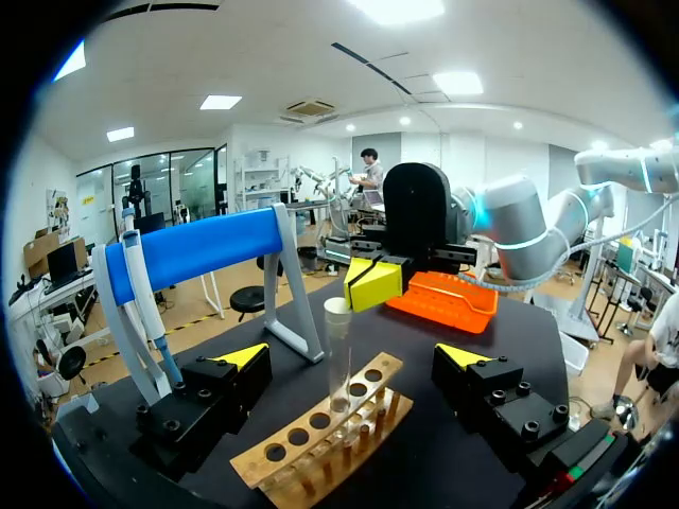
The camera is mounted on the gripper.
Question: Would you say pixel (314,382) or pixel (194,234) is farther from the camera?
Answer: Pixel (314,382)

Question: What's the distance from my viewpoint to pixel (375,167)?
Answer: ~314.4cm

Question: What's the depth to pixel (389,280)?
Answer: ~15.6cm

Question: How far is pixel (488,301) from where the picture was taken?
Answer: ~51.1cm

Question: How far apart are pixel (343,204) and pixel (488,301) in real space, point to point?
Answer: ~271.8cm

